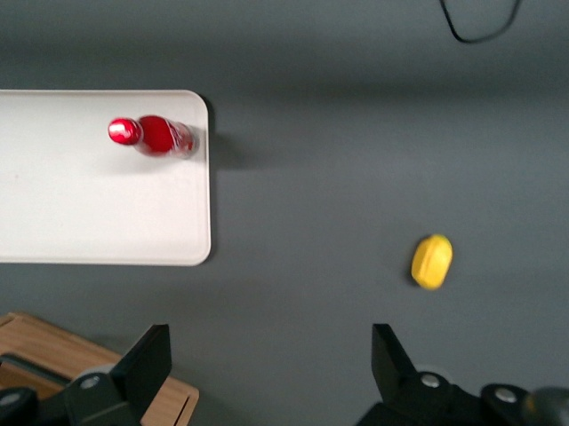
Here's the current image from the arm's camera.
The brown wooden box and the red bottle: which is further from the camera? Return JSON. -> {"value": "brown wooden box"}
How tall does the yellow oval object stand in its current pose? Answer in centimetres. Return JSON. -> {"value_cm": 4.5}
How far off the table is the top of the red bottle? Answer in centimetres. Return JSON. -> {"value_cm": 18.4}
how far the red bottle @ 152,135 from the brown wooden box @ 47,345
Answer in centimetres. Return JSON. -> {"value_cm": 38.8}
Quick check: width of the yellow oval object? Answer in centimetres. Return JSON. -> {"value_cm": 5.3}
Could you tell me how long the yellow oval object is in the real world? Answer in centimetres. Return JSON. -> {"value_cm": 8.3}
